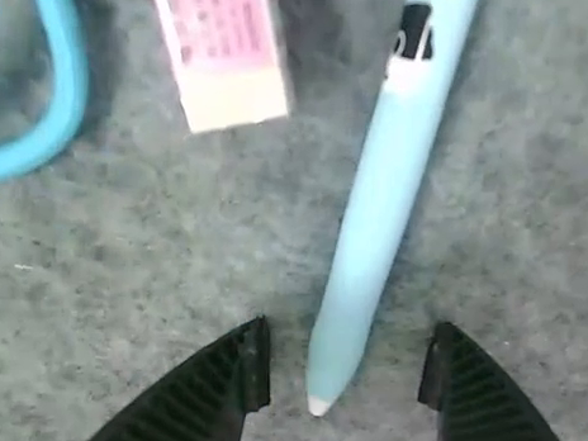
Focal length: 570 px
Work out which of the spot at pixel (299, 319) and the spot at pixel (387, 15) is closer to the camera.
Answer:
spot at pixel (387, 15)
Please identify which of the spot at pixel (302, 346) and the spot at pixel (421, 155) is nearest the camera.
Answer:
spot at pixel (421, 155)
Is distance camera to the spot at pixel (74, 293) smaller than 30cm? (Y/N)
Answer:
Y.
